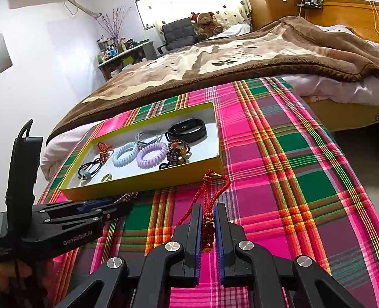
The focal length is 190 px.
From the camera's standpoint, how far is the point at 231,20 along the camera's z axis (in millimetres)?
2080

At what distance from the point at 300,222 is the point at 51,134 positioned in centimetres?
103.8

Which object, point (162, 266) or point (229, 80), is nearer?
point (162, 266)

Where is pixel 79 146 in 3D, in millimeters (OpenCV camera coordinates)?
(-312, -23, 467)

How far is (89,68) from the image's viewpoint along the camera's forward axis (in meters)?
2.024

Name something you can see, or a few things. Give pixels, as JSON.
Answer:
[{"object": "red knotted cord charm", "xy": [208, 199]}]

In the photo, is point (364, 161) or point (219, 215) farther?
point (364, 161)

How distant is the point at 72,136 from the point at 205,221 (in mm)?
771

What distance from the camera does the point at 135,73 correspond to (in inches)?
50.86

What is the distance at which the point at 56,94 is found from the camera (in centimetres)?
148.3

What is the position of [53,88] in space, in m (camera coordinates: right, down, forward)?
(-1.373, -0.660, 1.426)

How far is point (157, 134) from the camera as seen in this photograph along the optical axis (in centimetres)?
34.9

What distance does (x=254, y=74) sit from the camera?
0.520 metres

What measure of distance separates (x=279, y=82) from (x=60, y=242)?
466mm

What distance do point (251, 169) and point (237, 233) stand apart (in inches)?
5.51

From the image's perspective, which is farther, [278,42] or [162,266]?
[278,42]

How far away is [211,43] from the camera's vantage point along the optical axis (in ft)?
5.128

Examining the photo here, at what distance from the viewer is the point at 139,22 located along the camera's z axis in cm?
218.9
